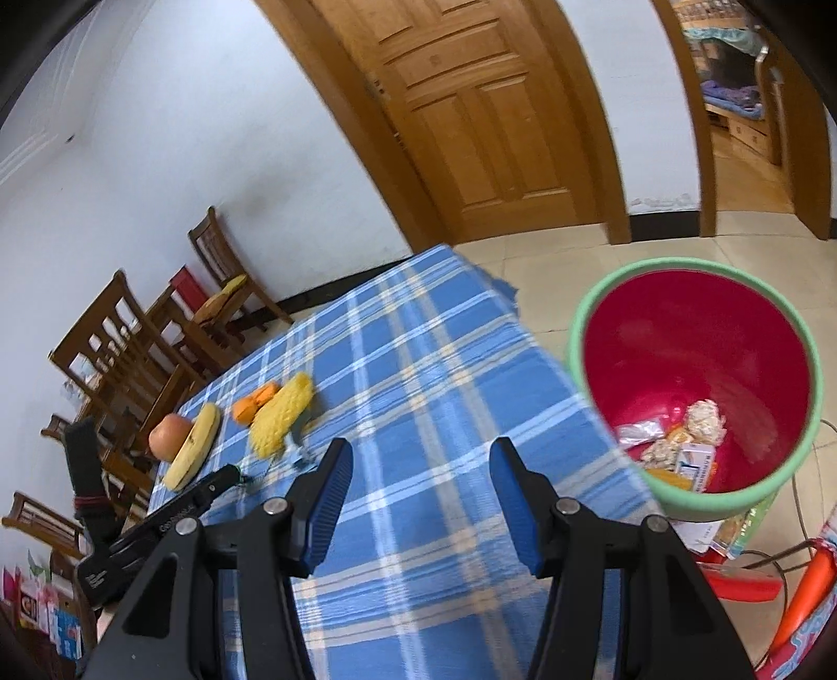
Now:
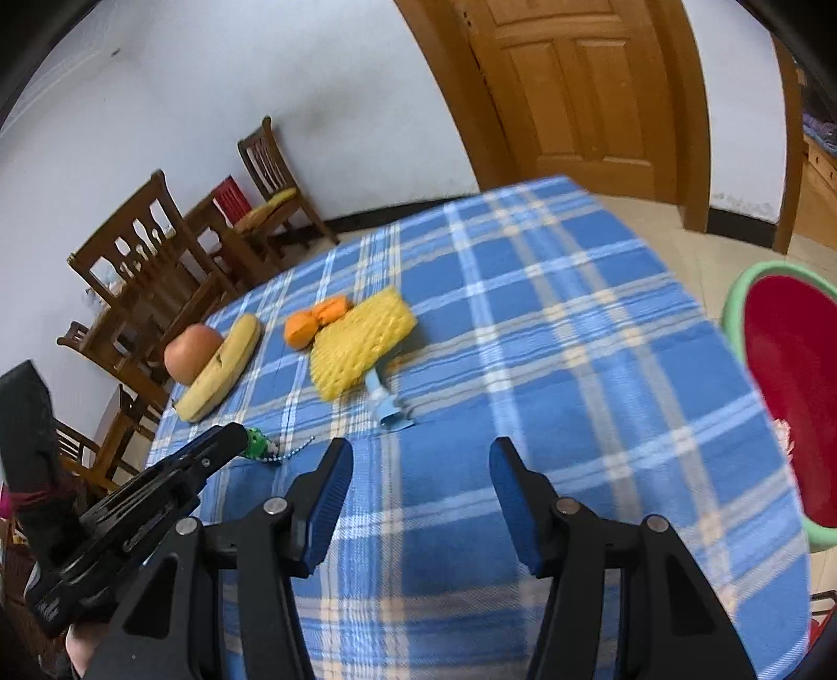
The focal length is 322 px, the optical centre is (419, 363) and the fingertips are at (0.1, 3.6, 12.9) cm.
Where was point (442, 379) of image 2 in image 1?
[333, 433]
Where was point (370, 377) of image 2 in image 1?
[287, 438]
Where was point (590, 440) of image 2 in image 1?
[421, 459]
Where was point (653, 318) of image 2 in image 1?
[481, 359]
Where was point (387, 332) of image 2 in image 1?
[292, 407]
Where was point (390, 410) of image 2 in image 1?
[297, 458]
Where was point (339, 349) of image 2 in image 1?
[266, 422]
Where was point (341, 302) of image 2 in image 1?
[270, 387]
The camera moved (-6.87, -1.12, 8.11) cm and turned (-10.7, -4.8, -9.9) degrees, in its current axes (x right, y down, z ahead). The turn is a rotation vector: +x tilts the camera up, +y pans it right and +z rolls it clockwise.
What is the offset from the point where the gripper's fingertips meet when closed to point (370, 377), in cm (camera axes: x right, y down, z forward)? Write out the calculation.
In image 1: (287, 438)
Lens distortion: too large to triangulate
Depth by eye ≈ 19.1 cm
Right of the camera = (x − centre x) × depth ÷ focal length = (370 − 419) × 19.1 ÷ 322 = -2.9 cm
Down from the camera = (y − centre y) × depth ÷ focal length = (377 − 363) × 19.1 ÷ 322 = 0.8 cm
Offset = (right, down, depth) − fingertips = (-2.9, 0.8, 19.1) − (0.1, 3.6, 12.9) = (-3.0, -2.8, 6.2) cm
Between the fingers? no
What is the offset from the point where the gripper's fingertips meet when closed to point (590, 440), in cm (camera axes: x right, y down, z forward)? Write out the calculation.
In image 1: (421, 459)
Lens distortion: too large to triangulate
Depth by eye ≈ 13.4 cm
Right of the camera ≈ 8.1 cm
Down from the camera ≈ 3.6 cm
Offset = (right, down, depth) − fingertips = (8.1, 3.6, 13.4) − (0.1, 3.6, 12.9) = (8.0, 0.0, 0.5) cm
Between the fingers? no
